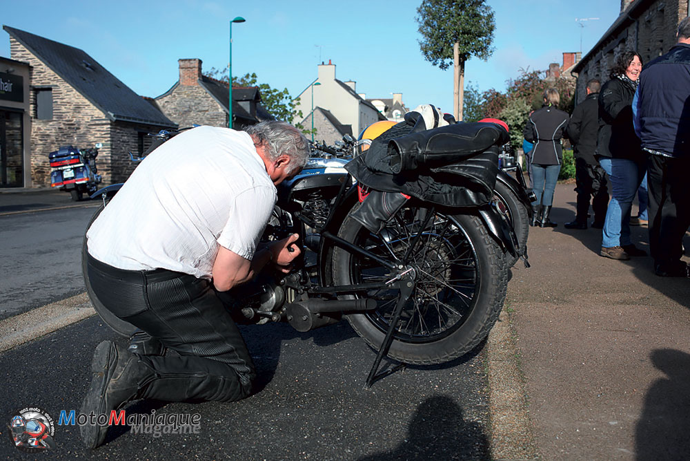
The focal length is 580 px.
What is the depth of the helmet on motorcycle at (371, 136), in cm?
393.6
